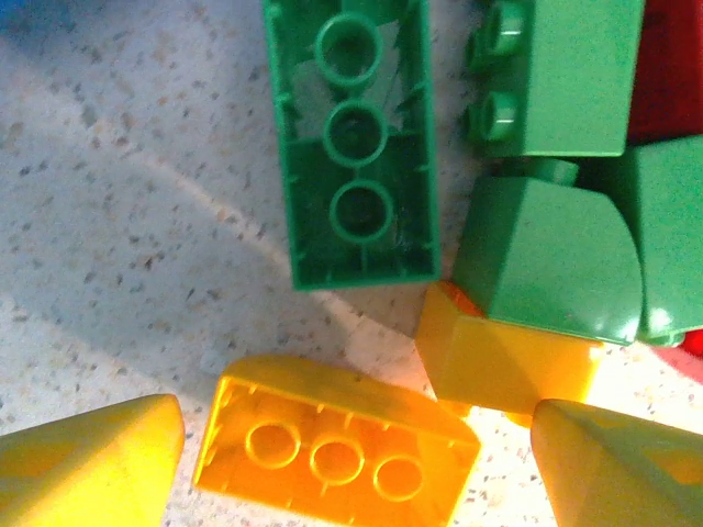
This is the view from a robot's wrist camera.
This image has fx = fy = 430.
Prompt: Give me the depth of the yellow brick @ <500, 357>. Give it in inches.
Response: 3.5 inches

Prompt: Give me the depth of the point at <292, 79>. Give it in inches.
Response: 4.0 inches

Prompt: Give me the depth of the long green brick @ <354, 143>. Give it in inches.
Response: 3.8 inches

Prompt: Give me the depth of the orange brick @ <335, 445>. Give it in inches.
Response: 4.1 inches

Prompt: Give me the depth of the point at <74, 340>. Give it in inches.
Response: 4.6 inches

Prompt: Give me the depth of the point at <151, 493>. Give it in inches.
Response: 3.2 inches

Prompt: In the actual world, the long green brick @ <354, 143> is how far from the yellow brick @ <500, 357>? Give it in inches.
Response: 2.2 inches

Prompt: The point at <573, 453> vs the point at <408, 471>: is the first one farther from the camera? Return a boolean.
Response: false

